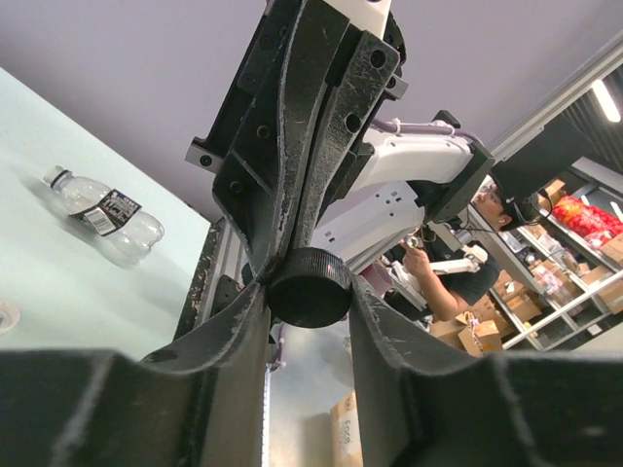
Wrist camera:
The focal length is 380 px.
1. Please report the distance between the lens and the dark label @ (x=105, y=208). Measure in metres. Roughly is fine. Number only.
0.47
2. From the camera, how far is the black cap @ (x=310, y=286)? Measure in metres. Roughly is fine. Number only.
0.13
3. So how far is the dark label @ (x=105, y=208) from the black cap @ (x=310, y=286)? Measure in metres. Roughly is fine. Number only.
0.44
